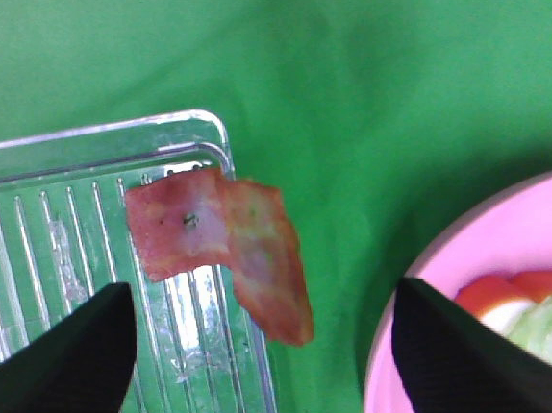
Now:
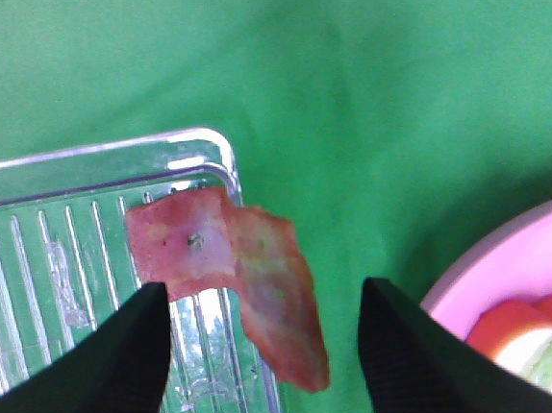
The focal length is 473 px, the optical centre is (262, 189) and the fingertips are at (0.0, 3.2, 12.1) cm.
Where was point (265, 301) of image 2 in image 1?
[256, 266]
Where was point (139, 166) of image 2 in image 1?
[139, 145]
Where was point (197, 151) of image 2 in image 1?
[193, 131]
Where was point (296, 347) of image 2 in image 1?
[283, 305]
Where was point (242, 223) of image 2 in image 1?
[235, 194]
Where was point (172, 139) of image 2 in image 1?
[170, 120]
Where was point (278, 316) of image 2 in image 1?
[267, 278]
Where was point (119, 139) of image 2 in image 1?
[120, 120]
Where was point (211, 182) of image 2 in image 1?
[205, 164]
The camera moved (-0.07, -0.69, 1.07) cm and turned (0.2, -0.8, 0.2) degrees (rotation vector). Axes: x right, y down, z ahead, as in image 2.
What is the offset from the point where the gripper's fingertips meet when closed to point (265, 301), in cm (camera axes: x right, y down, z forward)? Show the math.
In image 1: (256, 266)
Lens distortion: small
Corrected for the turn = (256, 266) rotated by (-0.2, 0.8, -0.2) degrees = (263, 268)
Parallax in y = 268 - 301 = -33 px
Pixels from centre = 268 - 189 = 79 px
Depth = (focal length * move down - pixels from centre * move ahead) / parallax = (473 * (-0.69) - 79 * 1.07) / (-33) = (-326.37 - 84.53) / (-33) = -410.9 / (-33) = 12.5 cm
Right of the camera = (x - centre x) * depth / focal length = (265 - 262) * 12.5 / 473 = 0.1 cm
Down from the camera = (y - centre y) * depth / focal length = (301 - 189) * 12.5 / 473 = 3.0 cm
Offset = (right, down, depth) - fingertips = (0.1, 3.0, 12.5) - (0.0, 3.2, 12.1) = (0.1, -0.2, 0.4) cm
Is that point where the fingertips would close? yes
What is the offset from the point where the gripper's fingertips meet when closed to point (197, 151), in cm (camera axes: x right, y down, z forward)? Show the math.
In image 1: (193, 131)
Lens distortion: small
Corrected for the turn = (193, 131) rotated by (-0.2, 0.8, -0.2) degrees = (200, 133)
Parallax in y = 133 - 151 = -18 px
Pixels from centre = 133 - 189 = -56 px
Depth = (focal length * move down - pixels from centre * move ahead) / parallax = (473 * (-0.69) - (-56) * 1.07) / (-18) = (-326.37 - (-59.92)) / (-18) = -266.45 / (-18) = 14.8 cm
Right of the camera = (x - centre x) * depth / focal length = (197 - 262) * 14.8 / 473 = -2.0 cm
Down from the camera = (y - centre y) * depth / focal length = (151 - 189) * 14.8 / 473 = -1.2 cm
Offset = (right, down, depth) - fingertips = (-2.0, -1.2, 14.8) - (0.0, 3.2, 12.1) = (-2.0, -4.4, 2.7) cm
Is that point where the fingertips would close? no
